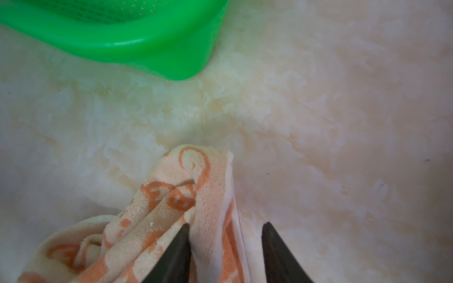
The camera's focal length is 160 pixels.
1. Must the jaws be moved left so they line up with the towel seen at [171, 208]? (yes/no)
yes
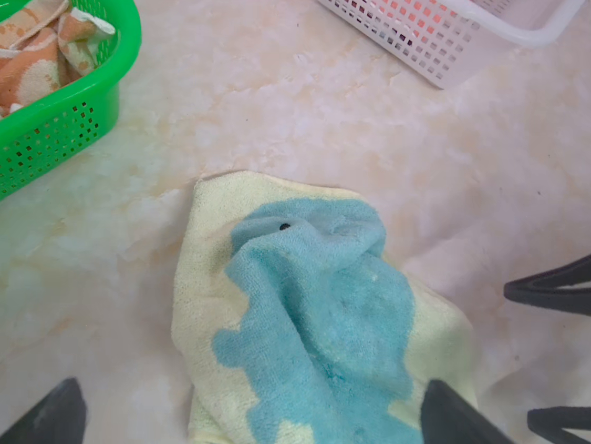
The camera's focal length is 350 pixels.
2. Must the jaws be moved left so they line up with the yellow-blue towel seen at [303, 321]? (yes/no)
no
